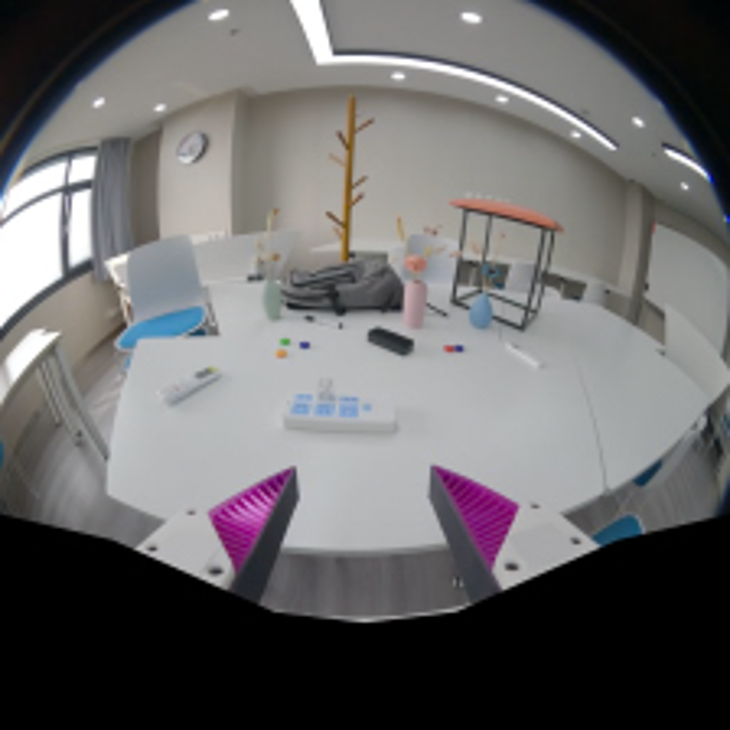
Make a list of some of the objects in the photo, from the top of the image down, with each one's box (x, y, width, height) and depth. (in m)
1. wooden coat rack: [326, 98, 49, 163], 1.441 m
2. white chair: [114, 238, 95, 114], 1.137 m
3. gray backpack: [280, 261, 124, 55], 1.006 m
4. white chair: [505, 261, 56, 39], 2.456 m
5. pink vase: [404, 280, 23, 49], 0.893 m
6. green vase: [261, 280, 19, 39], 0.908 m
7. white chair: [580, 280, 26, 26], 2.554 m
8. blue vase: [469, 293, 23, 36], 0.958 m
9. black rectangular case: [368, 329, 46, 26], 0.795 m
10. white remote control: [160, 368, 62, 36], 0.538 m
11. white power strip: [284, 394, 114, 39], 0.520 m

